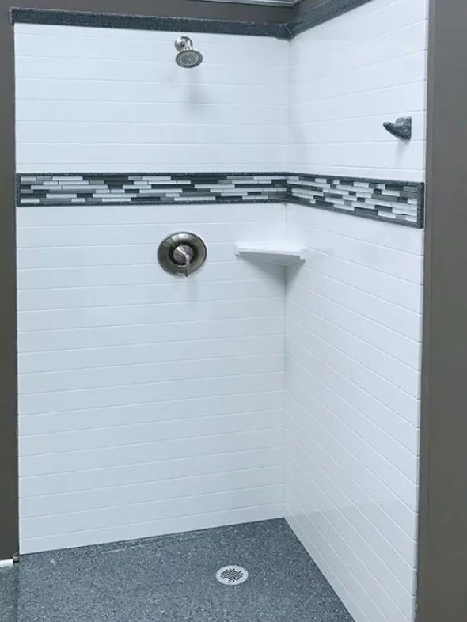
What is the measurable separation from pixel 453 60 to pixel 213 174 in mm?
1039

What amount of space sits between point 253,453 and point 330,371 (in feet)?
1.91

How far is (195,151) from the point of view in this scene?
249cm

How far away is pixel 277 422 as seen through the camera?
2.71 m

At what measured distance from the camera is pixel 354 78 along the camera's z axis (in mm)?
2024

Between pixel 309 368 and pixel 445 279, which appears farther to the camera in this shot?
pixel 309 368

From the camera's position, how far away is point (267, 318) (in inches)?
104

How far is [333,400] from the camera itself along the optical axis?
2.26 meters

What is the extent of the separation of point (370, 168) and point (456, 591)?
110 cm

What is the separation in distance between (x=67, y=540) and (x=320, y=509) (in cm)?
89

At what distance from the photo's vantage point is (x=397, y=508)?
188cm

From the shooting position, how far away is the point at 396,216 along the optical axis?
1812mm

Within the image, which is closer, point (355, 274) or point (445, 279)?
point (445, 279)

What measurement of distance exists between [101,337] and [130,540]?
2.42 feet

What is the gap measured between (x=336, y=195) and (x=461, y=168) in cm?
55

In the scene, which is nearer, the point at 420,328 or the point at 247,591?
the point at 420,328

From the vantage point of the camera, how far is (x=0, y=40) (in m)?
2.27

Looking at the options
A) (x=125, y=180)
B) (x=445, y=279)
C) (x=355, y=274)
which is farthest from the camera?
(x=125, y=180)

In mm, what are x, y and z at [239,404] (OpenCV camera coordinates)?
(22, 340, 2657)

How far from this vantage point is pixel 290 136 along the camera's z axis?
2544mm

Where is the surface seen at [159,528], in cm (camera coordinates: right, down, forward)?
(-27, 78, 265)

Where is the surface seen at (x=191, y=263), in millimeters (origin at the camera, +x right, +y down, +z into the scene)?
(-144, -166, 2537)

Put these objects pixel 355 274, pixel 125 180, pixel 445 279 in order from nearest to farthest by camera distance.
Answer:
pixel 445 279 < pixel 355 274 < pixel 125 180
